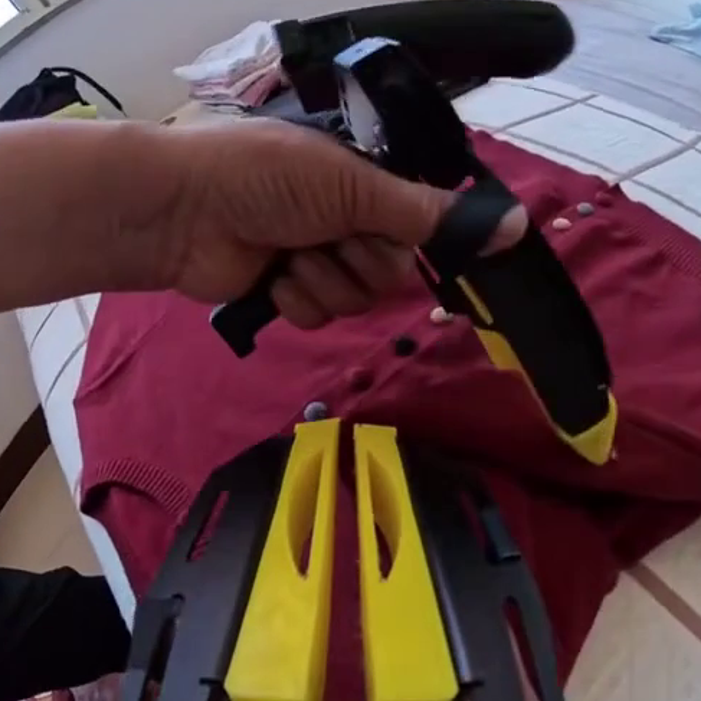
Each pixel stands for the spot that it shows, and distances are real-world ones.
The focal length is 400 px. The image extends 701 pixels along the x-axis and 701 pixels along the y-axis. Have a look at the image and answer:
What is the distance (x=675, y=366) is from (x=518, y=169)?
31.3 cm

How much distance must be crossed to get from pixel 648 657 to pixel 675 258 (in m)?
0.35

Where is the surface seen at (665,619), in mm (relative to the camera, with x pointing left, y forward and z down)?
(-201, 164, 148)

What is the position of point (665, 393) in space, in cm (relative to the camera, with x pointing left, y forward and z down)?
(-23.0, 24.4, 1.5)

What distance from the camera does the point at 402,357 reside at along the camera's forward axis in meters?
0.24

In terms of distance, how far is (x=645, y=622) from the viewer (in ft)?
0.55

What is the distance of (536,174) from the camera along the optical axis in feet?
1.48

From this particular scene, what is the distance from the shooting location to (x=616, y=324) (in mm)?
294

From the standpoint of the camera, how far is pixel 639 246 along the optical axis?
0.34 metres

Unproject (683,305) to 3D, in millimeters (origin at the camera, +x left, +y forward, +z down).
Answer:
(-287, 291, -62)

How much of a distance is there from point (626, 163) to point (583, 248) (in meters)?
0.23

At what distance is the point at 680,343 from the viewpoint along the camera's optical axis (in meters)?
0.27

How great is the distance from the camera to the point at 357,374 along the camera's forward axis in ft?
0.76

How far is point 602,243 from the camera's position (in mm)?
349

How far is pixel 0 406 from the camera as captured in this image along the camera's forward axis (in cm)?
105.6
